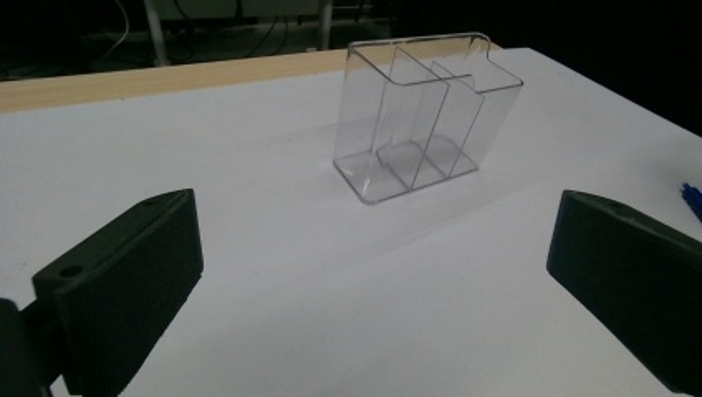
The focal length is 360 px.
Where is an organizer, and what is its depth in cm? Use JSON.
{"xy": [429, 95], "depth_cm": 22.7}
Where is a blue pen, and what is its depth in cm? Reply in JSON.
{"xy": [691, 192], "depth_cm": 33.9}
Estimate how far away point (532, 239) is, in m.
0.276
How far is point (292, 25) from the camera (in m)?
2.072
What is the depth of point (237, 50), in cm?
178.8
